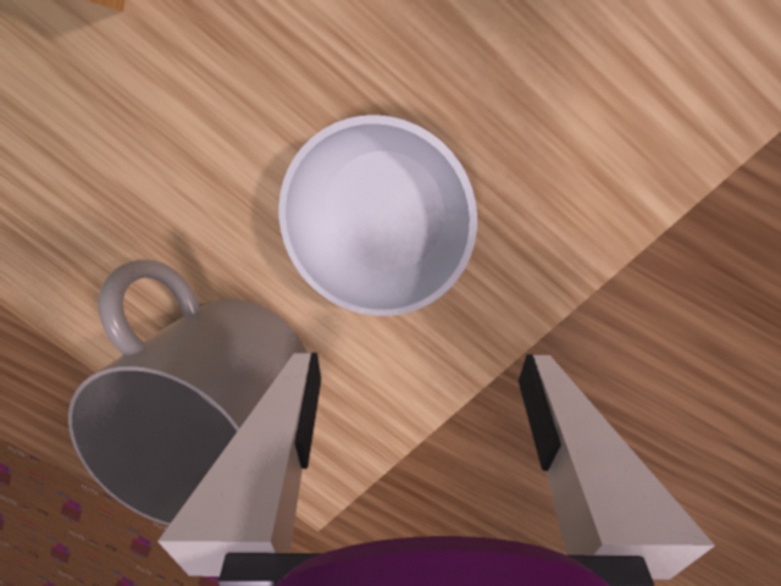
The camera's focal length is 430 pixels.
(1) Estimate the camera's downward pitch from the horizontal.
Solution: around 66 degrees
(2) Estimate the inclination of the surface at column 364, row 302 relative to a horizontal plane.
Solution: around 78 degrees
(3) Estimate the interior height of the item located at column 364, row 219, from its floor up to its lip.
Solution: around 0.9 in
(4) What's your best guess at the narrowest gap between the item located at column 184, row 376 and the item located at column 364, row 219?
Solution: around 1.8 in
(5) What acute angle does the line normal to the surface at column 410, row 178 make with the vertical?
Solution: around 0 degrees
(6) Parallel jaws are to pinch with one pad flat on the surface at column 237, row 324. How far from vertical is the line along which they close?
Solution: around 88 degrees
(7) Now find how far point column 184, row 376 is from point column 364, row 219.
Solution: around 4.5 in
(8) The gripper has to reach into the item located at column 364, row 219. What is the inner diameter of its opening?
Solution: around 3.4 in
